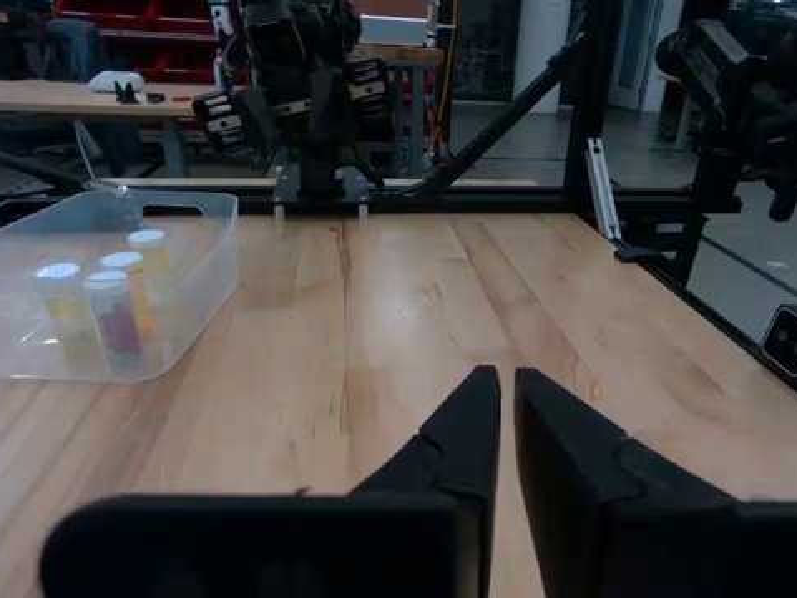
Measured only along the gripper's pointing direction, how far away from the fingertips is the white cap at (150, 238)? Round it. Along the tool axis, the white cap at (150, 238) sits beyond the tool tip by 33 cm.
I'm aiming for the white cap at (150, 238): left or right from here? To bring the tool in line with the white cap at (150, 238), nudge it left.
